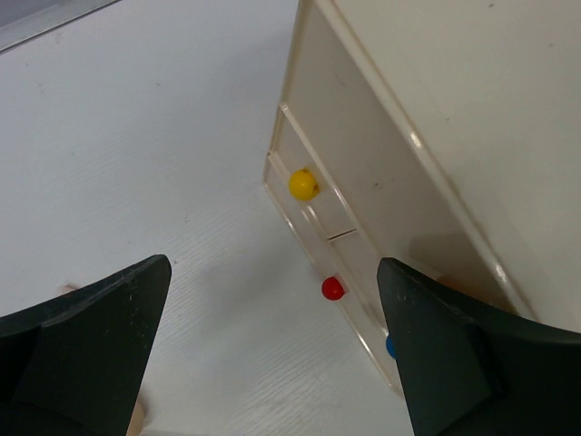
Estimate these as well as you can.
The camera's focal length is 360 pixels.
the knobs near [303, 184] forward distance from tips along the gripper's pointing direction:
5.8cm.
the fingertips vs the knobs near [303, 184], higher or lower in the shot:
Lower.
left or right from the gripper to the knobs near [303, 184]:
Right.
